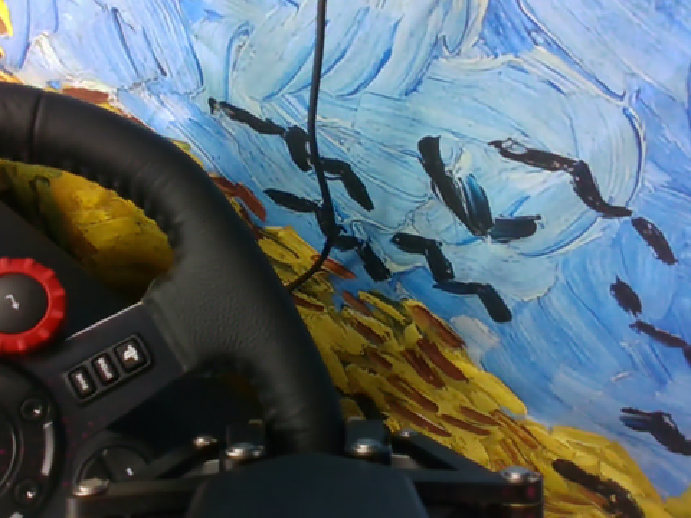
depth of the spot at pixel x=449, y=285
Use centimeters. Just the number. 34.0
Depth of the spot at pixel x=494, y=220 from the viewer (centimeters)? Just the number. 32.5
Camera distance of the spot at pixel x=615, y=323 (centimeters)? Just the number. 33.2
does the camera sit more than 20 cm from the spot at pixel x=436, y=193
Yes or no? Yes
depth of the spot at pixel x=238, y=135
Use centimeters. Just the number. 33.2
From this vantage point, how far off is the spot at pixel x=475, y=182 (centimeters)? Just the number. 32.0
How far does the camera sit from the spot at pixel x=550, y=389 (centimeters)? Just the number. 35.0
